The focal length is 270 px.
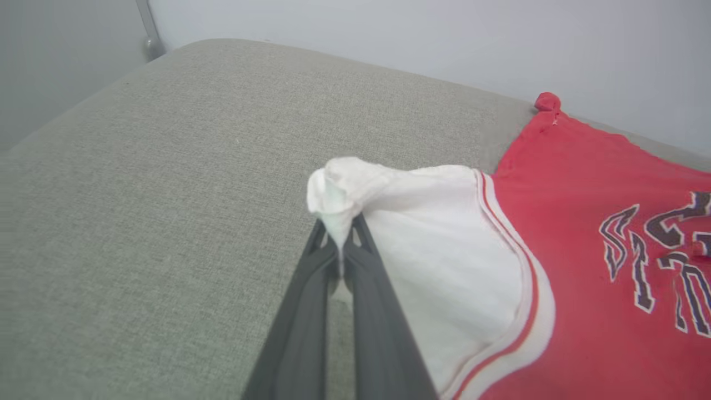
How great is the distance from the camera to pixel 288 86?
317mm

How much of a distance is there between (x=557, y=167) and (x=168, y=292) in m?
0.340

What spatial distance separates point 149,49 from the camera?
2.119ft

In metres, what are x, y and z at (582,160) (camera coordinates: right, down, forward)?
(0.244, -0.032, 0.286)

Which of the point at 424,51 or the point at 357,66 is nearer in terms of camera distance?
the point at 357,66

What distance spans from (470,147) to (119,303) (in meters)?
0.298

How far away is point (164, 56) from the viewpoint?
0.377 meters

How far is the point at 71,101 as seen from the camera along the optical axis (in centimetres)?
51.4

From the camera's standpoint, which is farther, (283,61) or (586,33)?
(586,33)

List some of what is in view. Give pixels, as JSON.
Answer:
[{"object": "white sleeve", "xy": [339, 195]}]

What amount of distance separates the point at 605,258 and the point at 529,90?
474mm

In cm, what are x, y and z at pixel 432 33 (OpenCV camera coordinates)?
(15.1, -30.3, 52.4)

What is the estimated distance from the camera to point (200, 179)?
0.679 feet

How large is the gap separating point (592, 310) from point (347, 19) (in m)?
0.584

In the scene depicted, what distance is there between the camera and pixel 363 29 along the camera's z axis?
0.548 metres

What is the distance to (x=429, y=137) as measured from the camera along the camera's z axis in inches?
11.02

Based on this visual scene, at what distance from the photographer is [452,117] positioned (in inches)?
12.48

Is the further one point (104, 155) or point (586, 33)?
point (586, 33)
